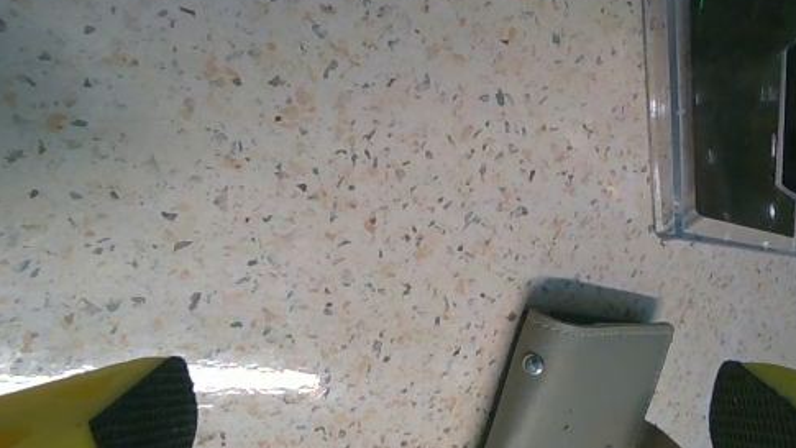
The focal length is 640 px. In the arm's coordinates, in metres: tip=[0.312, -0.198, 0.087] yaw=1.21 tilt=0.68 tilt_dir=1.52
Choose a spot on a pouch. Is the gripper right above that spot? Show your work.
Pouch: pixel (575, 438)
Spot straight below the gripper: (258, 232)
Offset right in the image: about 0.098 m
Offset up in the image: about -0.096 m
Image right, in the arm's axes = (cos(yaw), sin(yaw)) = (cos(1.21), sin(1.21)) = (0.353, 0.936)
Image up, in the arm's axes = (-sin(yaw), cos(yaw)) = (-0.936, 0.353)
Move = offset right * image right + offset up * image up = 0.098 * (0.353, 0.936) + (-0.096) * (-0.936, 0.353) = (0.124, 0.058) m
Target = tip + move = (0.312, -0.198) + (0.124, 0.058) = (0.436, -0.140) m
Distance to move = sqrt(0.124^2 + 0.058^2) = 0.137 m
Lined up (within 0.02 m)? 0.137 >= 0.02, so no
